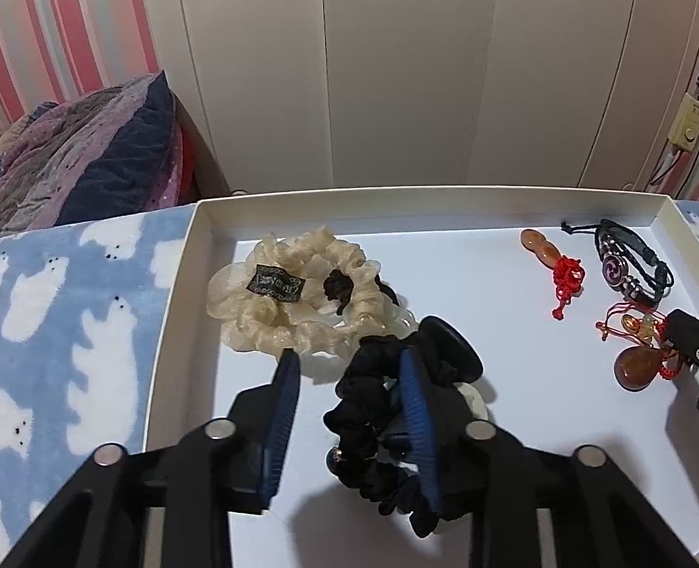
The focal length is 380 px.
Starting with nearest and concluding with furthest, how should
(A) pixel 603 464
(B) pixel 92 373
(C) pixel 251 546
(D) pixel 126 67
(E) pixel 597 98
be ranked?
1. (A) pixel 603 464
2. (C) pixel 251 546
3. (B) pixel 92 373
4. (E) pixel 597 98
5. (D) pixel 126 67

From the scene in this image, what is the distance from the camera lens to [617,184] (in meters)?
1.061

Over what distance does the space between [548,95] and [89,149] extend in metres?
1.187

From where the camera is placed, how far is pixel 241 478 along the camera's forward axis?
2.46 inches

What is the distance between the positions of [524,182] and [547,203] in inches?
38.99

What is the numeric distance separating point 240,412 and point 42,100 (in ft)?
6.538

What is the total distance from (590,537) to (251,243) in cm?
21.1

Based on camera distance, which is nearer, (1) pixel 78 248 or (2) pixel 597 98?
(1) pixel 78 248

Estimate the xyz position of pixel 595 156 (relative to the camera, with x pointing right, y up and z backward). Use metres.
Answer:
(0.786, 0.398, -0.971)

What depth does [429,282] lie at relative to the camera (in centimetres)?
20.2

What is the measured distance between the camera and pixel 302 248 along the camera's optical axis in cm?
17.7

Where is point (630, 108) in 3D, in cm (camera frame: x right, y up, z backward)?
(86.2, 52.4, -82.1)

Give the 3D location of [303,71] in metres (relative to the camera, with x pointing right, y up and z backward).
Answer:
(-0.107, 0.494, -0.781)

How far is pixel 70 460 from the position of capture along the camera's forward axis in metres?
0.136

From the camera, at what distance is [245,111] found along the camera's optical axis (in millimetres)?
849

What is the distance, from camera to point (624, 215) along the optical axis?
219 mm

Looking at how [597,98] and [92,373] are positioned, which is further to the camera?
[597,98]

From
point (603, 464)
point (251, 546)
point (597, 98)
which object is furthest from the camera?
point (597, 98)

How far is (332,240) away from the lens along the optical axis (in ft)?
0.568

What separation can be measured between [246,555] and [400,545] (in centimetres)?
6.3

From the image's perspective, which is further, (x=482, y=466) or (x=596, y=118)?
(x=596, y=118)

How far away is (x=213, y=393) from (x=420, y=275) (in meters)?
0.124

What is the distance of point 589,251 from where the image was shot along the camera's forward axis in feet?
0.704
